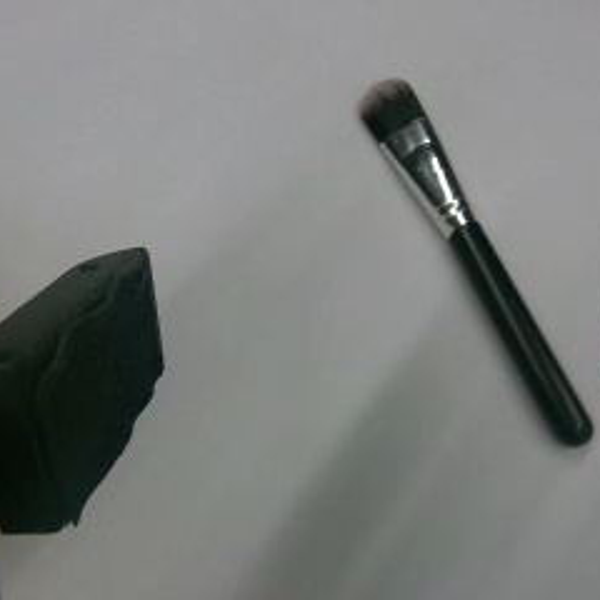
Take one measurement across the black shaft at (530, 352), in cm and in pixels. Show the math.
Real size ≈ 7.8 cm
Edges: (460, 227), (581, 443)
Apparent size = √((581 − 460)² + (443 − 227)²) = 248 px
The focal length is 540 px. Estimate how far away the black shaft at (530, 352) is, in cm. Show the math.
Depth = focal length × real size ÷ apparent size = 540 × 7.8 ÷ 248 = 17.0 cm
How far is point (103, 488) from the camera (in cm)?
15.8
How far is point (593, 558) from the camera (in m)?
0.15
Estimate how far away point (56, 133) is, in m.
0.20
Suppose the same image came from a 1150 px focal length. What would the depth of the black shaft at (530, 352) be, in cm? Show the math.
Depth = focal length × real size ÷ apparent size = 1150 × 7.8 ÷ 248 = 36.2 cm
